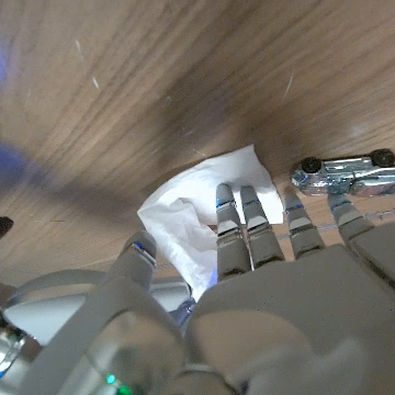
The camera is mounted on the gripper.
The tissue at pixel (196,214) or the silver toy car at pixel (355,173), farther from camera?
1) the tissue
2) the silver toy car
Answer: 1)
What's the z-distance of the point at (242,164) from the camera?
1) 96 millimeters
2) 56 millimeters
3) 33 millimeters
4) 164 millimeters
Answer: 4)
Are the camera and the point at (70,132) separated by more than 300 millimeters?
1) No
2) Yes
Answer: 1)
Seen from the camera, which is farther off, the point at (13,137) or the point at (79,187)?
1) the point at (79,187)
2) the point at (13,137)
Answer: 1)
From this vantage point, how far off is the point at (217,137)?
1) 155 millimeters
2) 79 millimeters
Answer: 1)
dist the point at (242,164) to the silver toy car at pixel (355,173)?
1) 297 millimeters
2) 150 millimeters
3) 76 millimeters
Answer: 3)
